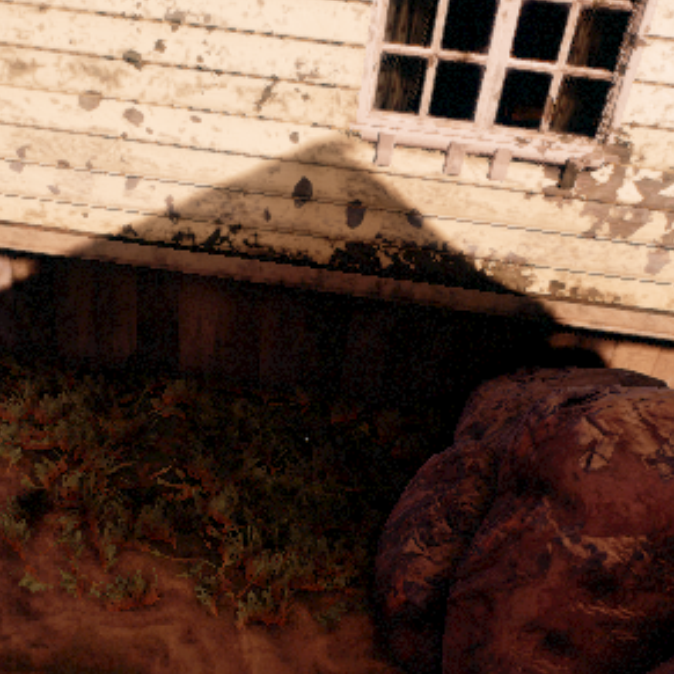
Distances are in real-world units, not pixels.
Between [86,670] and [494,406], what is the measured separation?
7.85 ft

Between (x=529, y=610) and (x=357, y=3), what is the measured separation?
10.2ft

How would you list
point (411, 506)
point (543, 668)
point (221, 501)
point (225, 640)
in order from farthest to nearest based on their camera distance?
point (221, 501)
point (411, 506)
point (225, 640)
point (543, 668)

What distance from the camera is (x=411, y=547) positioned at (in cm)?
337

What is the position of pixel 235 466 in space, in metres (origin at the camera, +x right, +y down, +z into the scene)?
(-0.61, 0.78, 4.30)

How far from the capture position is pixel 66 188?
178 inches

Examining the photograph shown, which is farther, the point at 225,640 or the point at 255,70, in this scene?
the point at 255,70

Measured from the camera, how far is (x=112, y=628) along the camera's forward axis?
3.17 m

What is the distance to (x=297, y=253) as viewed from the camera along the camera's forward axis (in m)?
4.63

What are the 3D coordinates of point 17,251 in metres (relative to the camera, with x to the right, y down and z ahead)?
(-2.12, -0.55, 4.83)

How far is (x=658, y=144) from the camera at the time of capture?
4268 mm

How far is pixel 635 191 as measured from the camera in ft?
14.4

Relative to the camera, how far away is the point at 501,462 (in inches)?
127

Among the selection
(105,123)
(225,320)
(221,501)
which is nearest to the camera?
(221,501)

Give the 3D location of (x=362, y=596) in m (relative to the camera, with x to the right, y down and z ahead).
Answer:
(0.12, 1.28, 3.56)

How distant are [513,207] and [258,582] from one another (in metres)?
2.57

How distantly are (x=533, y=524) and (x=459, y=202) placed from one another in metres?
2.25

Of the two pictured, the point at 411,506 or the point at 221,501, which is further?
the point at 221,501

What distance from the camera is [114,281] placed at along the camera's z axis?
16.0 ft

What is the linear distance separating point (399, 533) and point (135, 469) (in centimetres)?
164

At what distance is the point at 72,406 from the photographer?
15.0 ft

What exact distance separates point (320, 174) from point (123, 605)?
8.56ft

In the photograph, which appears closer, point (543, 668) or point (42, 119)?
point (543, 668)
